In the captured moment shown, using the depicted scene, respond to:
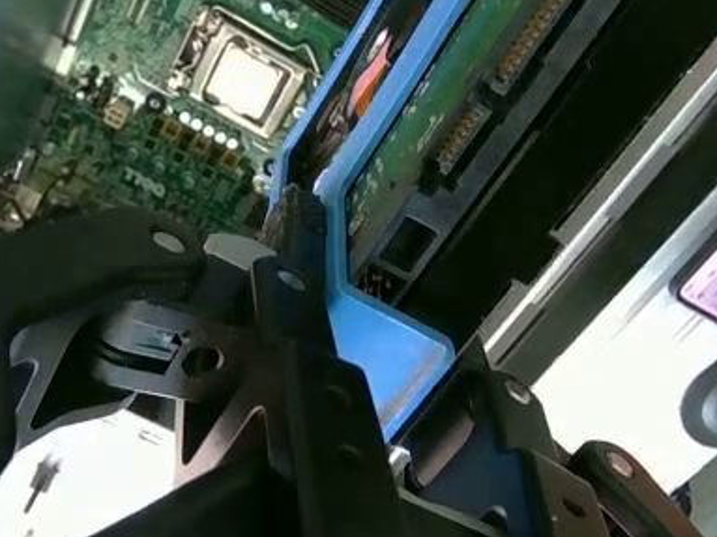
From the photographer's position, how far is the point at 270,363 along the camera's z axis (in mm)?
93

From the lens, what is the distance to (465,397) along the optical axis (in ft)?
0.421

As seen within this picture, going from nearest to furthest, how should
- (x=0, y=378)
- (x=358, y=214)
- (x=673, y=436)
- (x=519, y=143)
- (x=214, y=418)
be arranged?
(x=0, y=378) < (x=214, y=418) < (x=519, y=143) < (x=358, y=214) < (x=673, y=436)

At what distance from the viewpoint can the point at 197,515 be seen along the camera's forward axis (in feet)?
0.233

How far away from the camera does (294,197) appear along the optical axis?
0.155 meters

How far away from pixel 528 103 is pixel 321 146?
86 mm

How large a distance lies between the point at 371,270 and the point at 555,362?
0.632 feet

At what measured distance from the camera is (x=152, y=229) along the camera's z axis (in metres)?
0.109

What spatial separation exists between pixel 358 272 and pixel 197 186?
31.9 cm

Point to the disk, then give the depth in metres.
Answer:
[461,53], 0.132 metres

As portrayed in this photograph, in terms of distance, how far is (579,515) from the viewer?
0.095 meters

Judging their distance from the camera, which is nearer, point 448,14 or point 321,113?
point 448,14

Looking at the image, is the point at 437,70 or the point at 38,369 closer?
the point at 38,369

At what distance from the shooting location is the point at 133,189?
0.438m

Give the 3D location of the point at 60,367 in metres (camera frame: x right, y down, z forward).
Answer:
(-0.040, 0.013, 0.097)

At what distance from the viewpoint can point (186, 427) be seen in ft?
0.340

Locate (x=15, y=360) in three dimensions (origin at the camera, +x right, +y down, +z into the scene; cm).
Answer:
(-4.1, 1.1, 8.5)

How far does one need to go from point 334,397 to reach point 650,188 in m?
0.224
